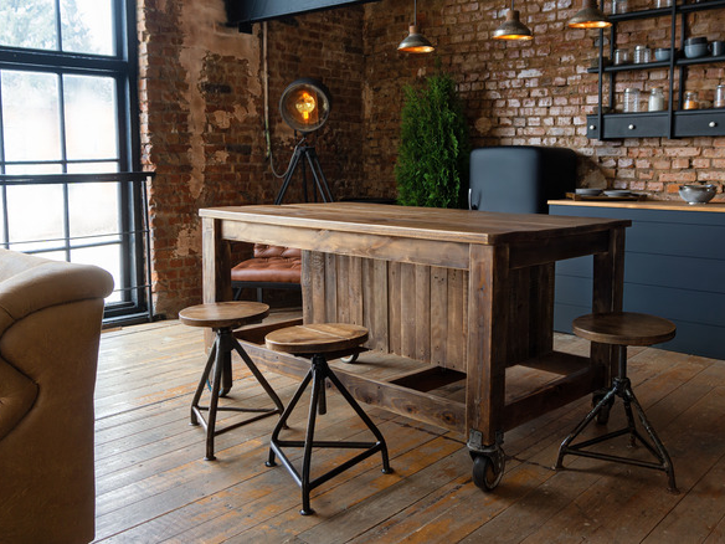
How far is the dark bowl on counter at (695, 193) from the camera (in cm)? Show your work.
Edge pixels: (678, 192), (717, 191)
Actual span ≈ 24.5 cm
Span in the image = √((717 - 678)² + (192 - 191)²) = 39 px
Focal length ≈ 740 px
Distance from the camera = focal length · actual span / span in the image = 740 · 24.5 / 39 = 464.9 cm
